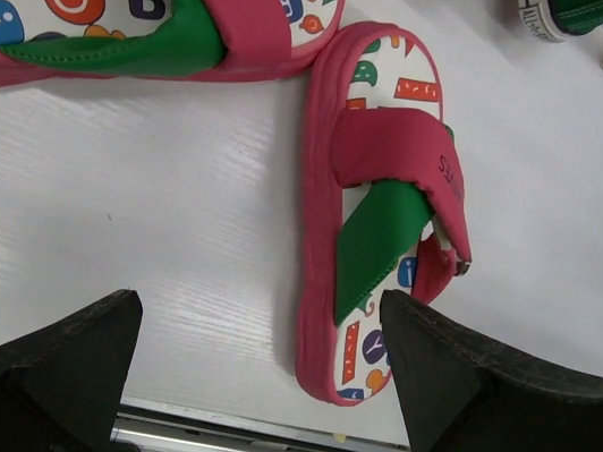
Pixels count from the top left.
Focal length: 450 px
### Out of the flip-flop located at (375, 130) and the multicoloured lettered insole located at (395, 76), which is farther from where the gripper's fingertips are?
the multicoloured lettered insole

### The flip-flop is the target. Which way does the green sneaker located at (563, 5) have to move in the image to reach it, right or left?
left

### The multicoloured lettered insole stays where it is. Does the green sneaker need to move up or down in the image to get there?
down

